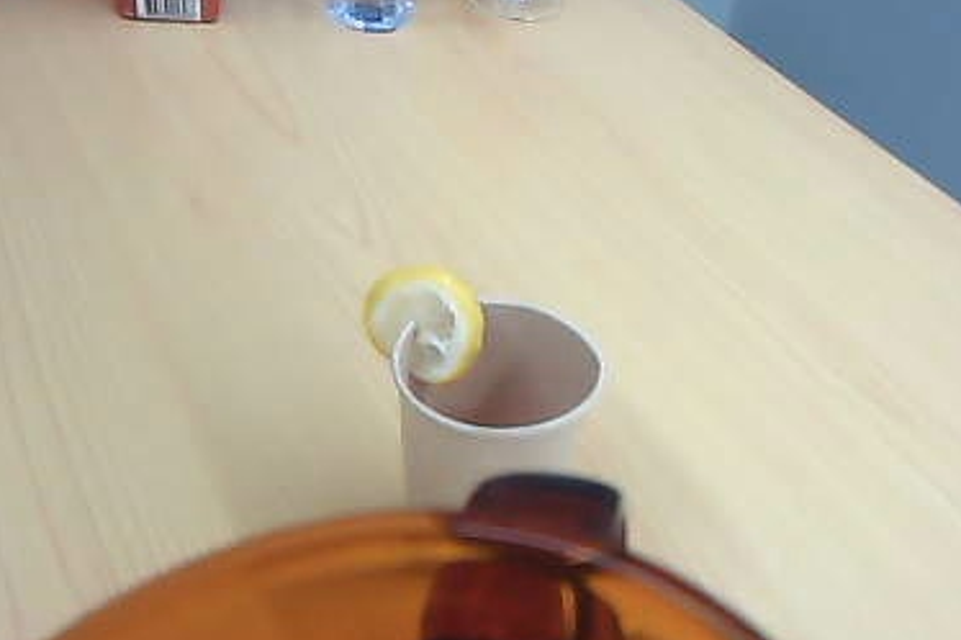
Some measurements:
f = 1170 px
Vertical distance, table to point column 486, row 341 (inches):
3.2
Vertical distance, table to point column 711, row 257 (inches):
0.0
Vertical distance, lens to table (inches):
13.7
